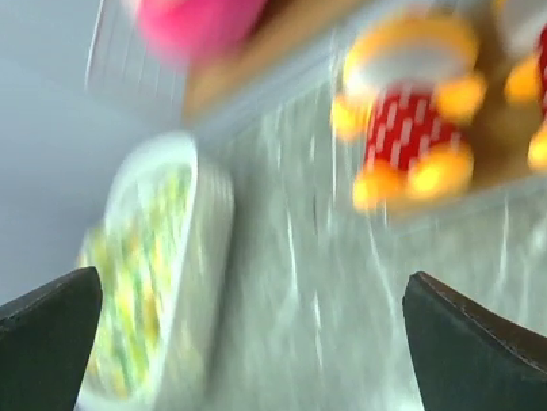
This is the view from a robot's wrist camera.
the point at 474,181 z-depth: 18 in
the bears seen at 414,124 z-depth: 17 in
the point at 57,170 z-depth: 35 in
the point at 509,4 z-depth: 16 in
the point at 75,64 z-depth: 26 in
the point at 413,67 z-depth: 18 in
